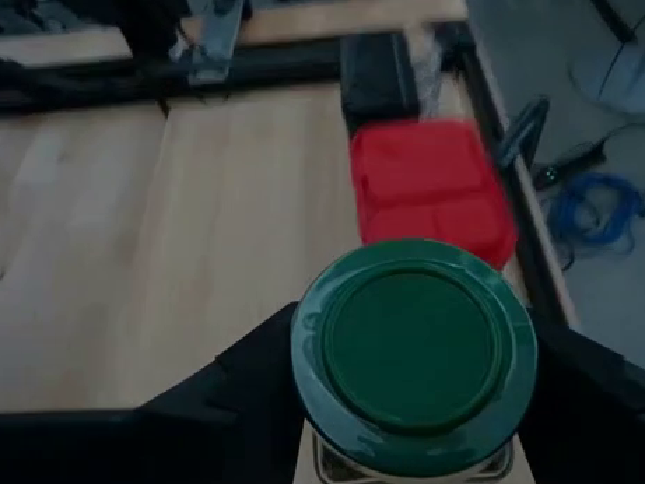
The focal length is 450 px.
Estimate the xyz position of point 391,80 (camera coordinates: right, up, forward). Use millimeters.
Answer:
(28, 66, 185)

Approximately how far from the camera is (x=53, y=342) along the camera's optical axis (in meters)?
0.410

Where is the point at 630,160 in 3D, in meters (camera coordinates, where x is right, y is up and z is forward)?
(0.978, 0.261, 1.359)

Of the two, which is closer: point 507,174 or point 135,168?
point 507,174

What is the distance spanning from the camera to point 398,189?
0.153 m

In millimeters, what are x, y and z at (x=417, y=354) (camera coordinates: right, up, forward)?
(16, -19, 74)

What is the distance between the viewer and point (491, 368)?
0.072 m

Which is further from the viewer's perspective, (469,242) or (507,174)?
(507,174)

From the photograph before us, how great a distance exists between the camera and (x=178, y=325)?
23.1 cm

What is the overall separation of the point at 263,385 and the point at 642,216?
1503mm

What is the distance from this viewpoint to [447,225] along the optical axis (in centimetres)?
14.2

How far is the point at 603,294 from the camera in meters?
1.130

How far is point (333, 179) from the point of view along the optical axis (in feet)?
0.883

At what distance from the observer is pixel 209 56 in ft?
1.879

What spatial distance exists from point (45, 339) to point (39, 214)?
0.153 m

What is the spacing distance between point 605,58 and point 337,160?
5.965ft

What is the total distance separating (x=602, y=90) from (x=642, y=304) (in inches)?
32.86

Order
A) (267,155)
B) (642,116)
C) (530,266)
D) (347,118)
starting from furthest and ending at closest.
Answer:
1. (642,116)
2. (530,266)
3. (267,155)
4. (347,118)

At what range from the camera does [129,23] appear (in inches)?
19.69

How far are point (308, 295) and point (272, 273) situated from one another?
0.516 ft

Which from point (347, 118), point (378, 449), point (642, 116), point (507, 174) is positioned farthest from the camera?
point (642, 116)

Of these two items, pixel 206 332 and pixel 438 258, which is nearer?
pixel 438 258
